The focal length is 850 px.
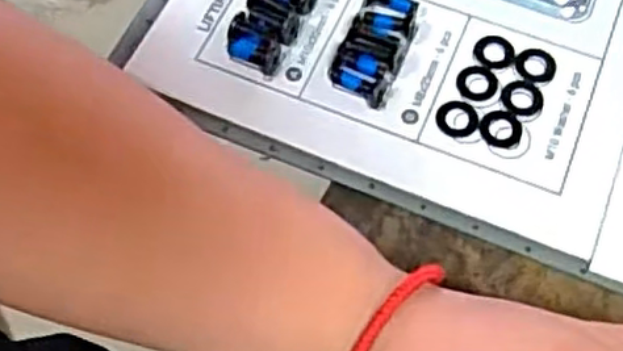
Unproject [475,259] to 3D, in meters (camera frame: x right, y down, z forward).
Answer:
(0.071, 0.036, 0.368)

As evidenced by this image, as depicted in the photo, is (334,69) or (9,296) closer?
(9,296)

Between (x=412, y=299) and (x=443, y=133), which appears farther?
(x=443, y=133)

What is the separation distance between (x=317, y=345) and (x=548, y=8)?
213 mm

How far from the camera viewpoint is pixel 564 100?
391 millimetres

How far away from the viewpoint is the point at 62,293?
1.067 feet

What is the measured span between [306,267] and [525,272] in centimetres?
11.0

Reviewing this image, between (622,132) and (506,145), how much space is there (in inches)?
2.10

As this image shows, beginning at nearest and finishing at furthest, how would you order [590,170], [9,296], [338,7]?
[9,296], [590,170], [338,7]

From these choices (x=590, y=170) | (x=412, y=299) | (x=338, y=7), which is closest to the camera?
(x=412, y=299)

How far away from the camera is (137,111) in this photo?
1.075 feet

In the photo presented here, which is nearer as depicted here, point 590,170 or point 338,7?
point 590,170

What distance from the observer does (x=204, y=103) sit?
0.391m

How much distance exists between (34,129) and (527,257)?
206 mm

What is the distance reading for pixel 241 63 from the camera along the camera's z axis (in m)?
0.400

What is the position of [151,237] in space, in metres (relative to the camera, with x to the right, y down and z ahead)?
(-0.055, 0.021, 0.300)

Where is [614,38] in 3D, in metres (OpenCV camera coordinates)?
(0.146, -0.066, 0.404)

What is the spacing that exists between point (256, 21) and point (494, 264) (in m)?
0.157

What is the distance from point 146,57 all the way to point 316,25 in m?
0.082

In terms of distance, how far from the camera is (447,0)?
1.382 ft

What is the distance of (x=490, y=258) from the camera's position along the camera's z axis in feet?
1.204

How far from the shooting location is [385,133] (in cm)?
38.7

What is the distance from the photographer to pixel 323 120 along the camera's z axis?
1.283ft
